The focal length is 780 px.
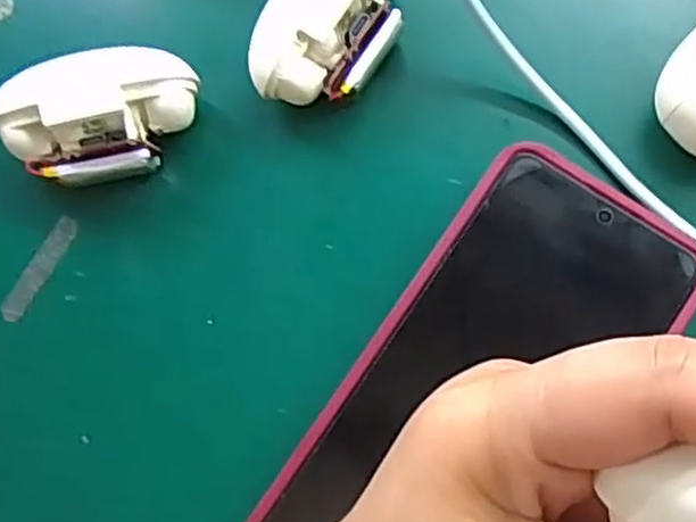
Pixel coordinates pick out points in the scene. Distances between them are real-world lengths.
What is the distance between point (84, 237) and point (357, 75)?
108 millimetres

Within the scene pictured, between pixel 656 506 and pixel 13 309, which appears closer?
pixel 656 506

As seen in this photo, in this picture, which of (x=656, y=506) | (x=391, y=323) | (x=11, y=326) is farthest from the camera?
(x=11, y=326)

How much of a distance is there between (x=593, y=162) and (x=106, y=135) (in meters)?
0.161

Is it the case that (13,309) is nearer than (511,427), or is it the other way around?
(511,427)

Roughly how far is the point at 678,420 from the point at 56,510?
0.219 m

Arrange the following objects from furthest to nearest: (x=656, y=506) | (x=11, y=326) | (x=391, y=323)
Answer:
(x=11, y=326) → (x=391, y=323) → (x=656, y=506)

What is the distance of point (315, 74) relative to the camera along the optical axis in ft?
0.882

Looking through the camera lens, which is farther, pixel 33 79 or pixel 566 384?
pixel 33 79

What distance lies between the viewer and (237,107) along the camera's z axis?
11.55 inches

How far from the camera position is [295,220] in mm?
278

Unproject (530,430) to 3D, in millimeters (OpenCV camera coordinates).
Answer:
(31, 29, 127)

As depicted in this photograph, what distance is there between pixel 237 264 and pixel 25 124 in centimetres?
7.8

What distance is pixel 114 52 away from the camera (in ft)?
0.881

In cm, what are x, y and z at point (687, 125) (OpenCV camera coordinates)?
(10.9, -4.4, 24.3)

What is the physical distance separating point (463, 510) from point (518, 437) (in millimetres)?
18

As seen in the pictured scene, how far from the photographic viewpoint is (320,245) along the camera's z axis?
10.74 inches

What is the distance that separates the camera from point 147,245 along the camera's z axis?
0.282 metres

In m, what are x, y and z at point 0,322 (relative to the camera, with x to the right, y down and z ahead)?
(-0.115, 0.022, 0.281)

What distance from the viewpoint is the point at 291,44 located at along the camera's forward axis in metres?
0.265

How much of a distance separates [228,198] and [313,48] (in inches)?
2.33

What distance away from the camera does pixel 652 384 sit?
0.118 m

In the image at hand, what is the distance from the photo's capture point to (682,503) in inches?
4.74
